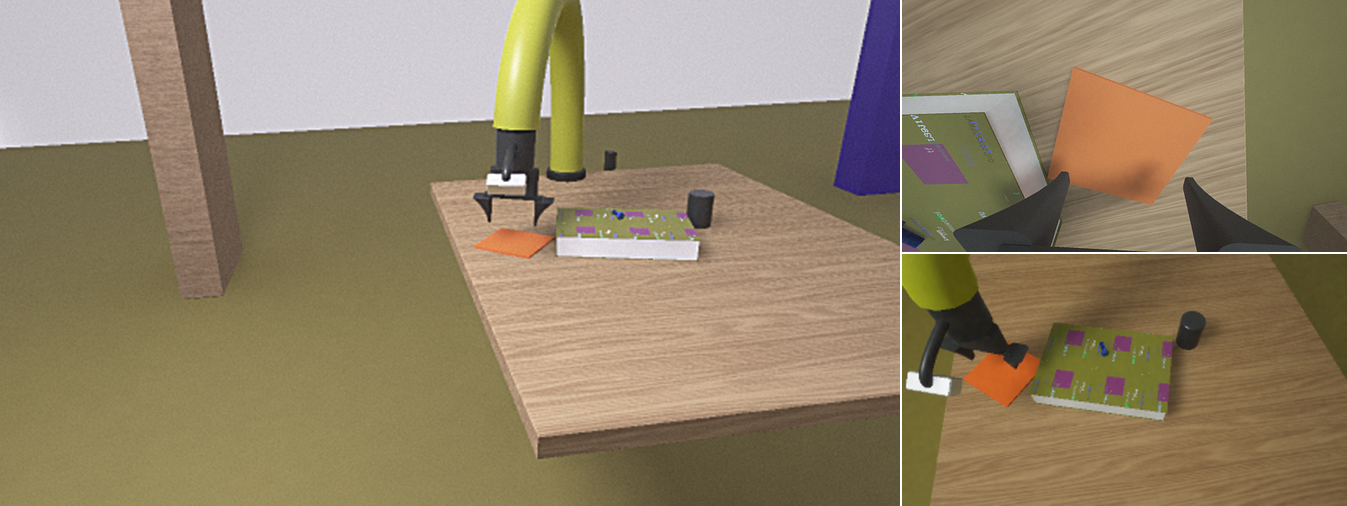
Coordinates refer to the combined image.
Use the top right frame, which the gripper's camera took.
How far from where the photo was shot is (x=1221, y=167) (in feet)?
0.527

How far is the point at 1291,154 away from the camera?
933 millimetres

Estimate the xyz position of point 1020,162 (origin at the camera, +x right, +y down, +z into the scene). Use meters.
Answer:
(-0.075, 0.026, 0.130)

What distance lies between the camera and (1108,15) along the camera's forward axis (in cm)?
10.3

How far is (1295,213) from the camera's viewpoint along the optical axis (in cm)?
118.1

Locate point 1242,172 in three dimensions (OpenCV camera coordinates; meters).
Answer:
(0.107, 0.042, 0.164)

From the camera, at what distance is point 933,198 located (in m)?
0.130

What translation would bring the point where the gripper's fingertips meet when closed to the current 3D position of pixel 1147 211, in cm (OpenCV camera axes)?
(2.3, 5.6, 7.7)

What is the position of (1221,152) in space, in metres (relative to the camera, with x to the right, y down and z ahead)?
(0.081, 0.022, 0.152)

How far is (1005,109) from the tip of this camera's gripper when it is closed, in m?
0.089

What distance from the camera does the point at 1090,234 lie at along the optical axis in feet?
0.704

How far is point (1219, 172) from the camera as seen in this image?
0.537ft

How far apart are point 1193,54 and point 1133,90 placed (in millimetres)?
44

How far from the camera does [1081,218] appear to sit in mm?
199

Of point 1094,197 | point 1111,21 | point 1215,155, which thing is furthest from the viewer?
point 1094,197

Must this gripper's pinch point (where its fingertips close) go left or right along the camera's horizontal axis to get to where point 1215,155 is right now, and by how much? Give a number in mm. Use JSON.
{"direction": "right", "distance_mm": 76}

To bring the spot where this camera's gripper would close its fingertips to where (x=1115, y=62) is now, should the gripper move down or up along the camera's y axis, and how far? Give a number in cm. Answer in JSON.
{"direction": "up", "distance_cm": 7.5}

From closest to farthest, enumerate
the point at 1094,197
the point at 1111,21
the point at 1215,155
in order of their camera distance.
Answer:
1. the point at 1111,21
2. the point at 1215,155
3. the point at 1094,197

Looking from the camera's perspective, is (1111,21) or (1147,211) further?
(1147,211)

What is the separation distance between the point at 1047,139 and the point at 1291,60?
0.936 meters

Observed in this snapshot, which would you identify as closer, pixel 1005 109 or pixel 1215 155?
pixel 1005 109

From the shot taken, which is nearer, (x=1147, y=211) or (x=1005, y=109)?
(x=1005, y=109)

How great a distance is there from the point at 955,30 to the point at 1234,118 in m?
0.191

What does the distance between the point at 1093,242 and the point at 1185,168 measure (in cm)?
15.4

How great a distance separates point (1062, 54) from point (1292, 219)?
5.669 feet

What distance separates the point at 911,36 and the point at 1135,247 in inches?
10.98

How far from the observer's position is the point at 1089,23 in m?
0.105
